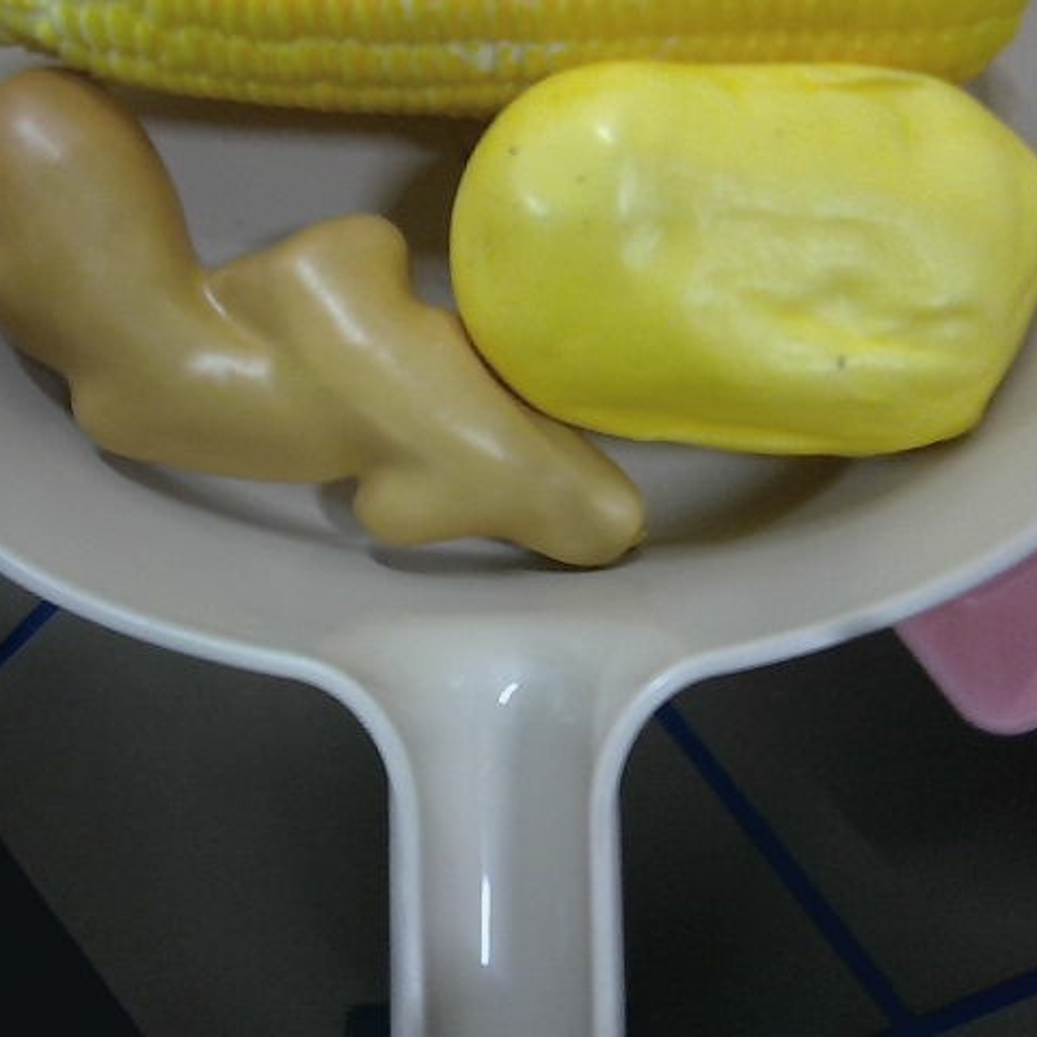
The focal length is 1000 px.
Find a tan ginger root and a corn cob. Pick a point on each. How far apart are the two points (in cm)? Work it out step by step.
Tan ginger root: pixel (292, 361), depth ≈ 15.8 cm
Corn cob: pixel (335, 55), depth ≈ 15.1 cm
Difference across the image ≈ 4.6 cm
Depth difference = 15.8 − 15.1 = 0.7 cm
Distance = √(difference across the image² + depth difference²) = √(4.6² + 0.7²) = 4.7 cm
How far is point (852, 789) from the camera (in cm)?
41.3
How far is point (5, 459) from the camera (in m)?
0.159
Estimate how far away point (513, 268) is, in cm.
14.0
